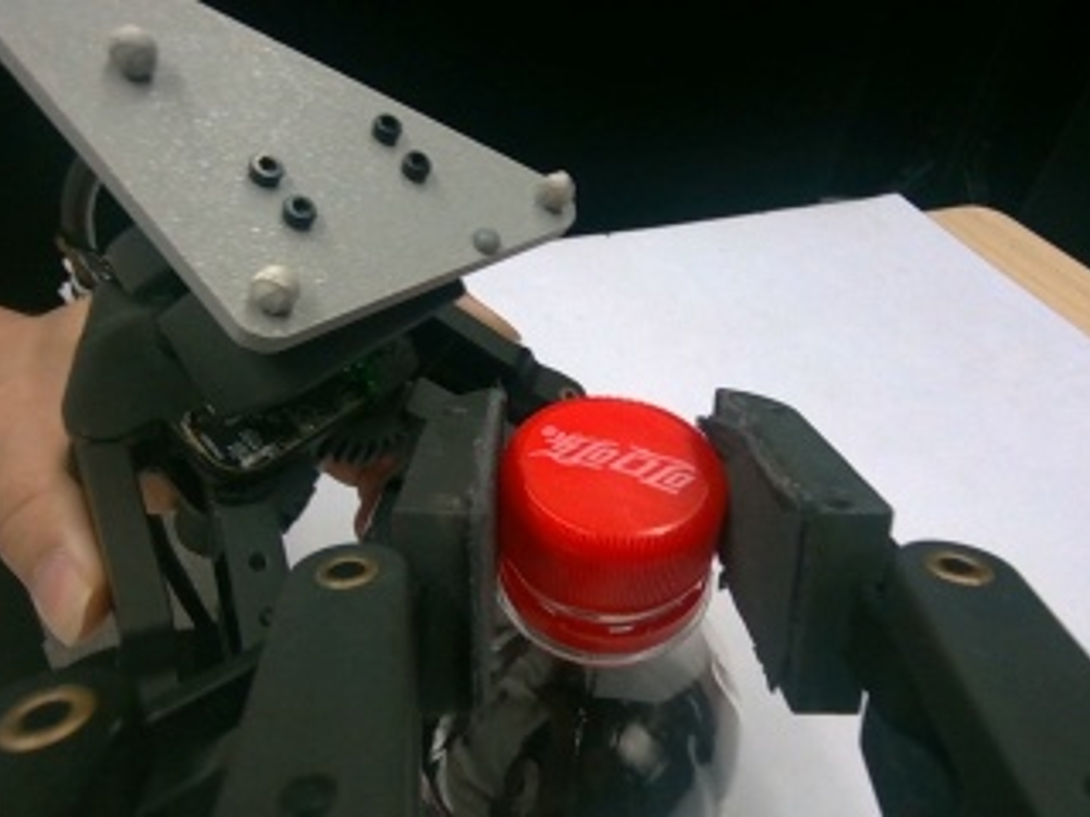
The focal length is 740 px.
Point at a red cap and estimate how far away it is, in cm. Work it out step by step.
Position in the image: (614, 485)
Edge pixels: (611, 399), (611, 662)
Size in the image = 662 - 399 = 263 px
True size ≈ 3.3 cm
Depth = focal length × true size / size in the image = 740 × 3.3 / 263 = 9.3 cm
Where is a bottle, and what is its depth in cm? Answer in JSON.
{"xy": [597, 733], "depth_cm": 11.5}
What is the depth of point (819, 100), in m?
1.086
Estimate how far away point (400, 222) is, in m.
0.107
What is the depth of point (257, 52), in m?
0.107
